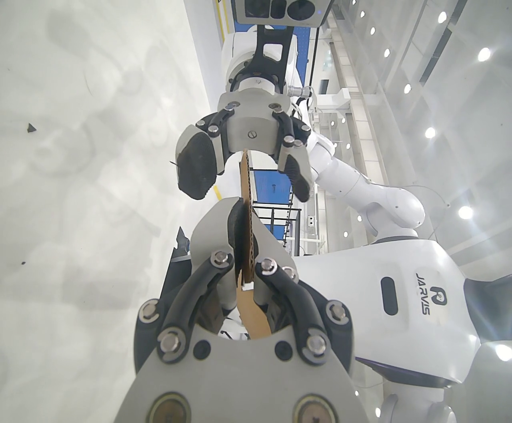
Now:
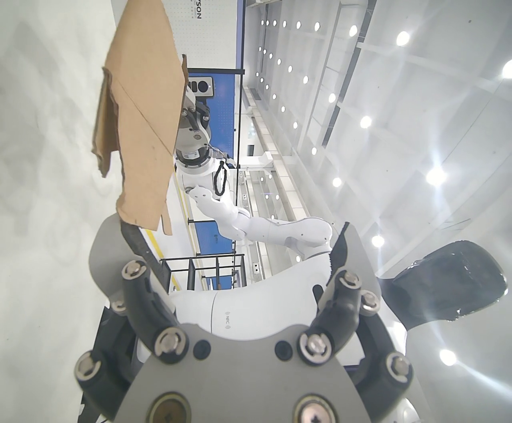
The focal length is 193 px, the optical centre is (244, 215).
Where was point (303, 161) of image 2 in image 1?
[391, 101]
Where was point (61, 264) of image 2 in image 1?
[130, 228]
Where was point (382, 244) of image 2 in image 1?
[470, 217]
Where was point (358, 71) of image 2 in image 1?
out of view
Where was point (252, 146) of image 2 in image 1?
[326, 82]
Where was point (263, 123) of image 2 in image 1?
[344, 50]
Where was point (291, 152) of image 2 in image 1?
[376, 89]
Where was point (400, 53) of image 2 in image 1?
out of view
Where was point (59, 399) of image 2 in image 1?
[130, 341]
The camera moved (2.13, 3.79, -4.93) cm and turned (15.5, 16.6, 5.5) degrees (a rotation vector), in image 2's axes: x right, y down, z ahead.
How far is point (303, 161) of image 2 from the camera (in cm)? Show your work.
In image 1: (391, 101)
Lens distortion: too large to triangulate
Estimated depth ≈ 646.5 cm
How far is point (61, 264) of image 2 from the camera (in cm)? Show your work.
In image 1: (130, 228)
Lens distortion: too large to triangulate
Estimated depth ≈ 25.7 cm
